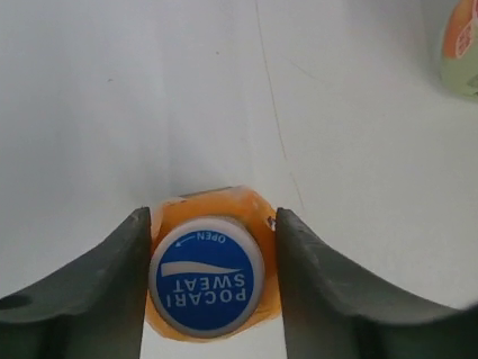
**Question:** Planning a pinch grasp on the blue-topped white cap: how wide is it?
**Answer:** 3.4 cm

